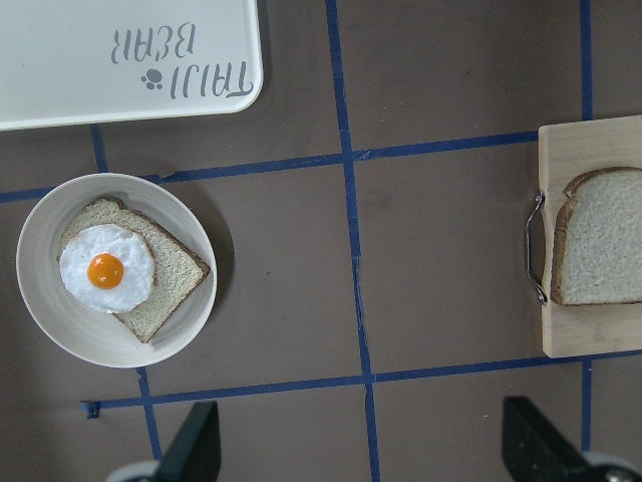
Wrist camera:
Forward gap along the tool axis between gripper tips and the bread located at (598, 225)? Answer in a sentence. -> That'd be 294 mm.
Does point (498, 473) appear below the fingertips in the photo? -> Yes.
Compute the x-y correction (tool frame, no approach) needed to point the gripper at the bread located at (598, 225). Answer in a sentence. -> I'd say 254 mm right and 47 mm up.
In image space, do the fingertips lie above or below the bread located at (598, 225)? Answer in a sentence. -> The fingertips appear below the bread located at (598, 225) in the frame.
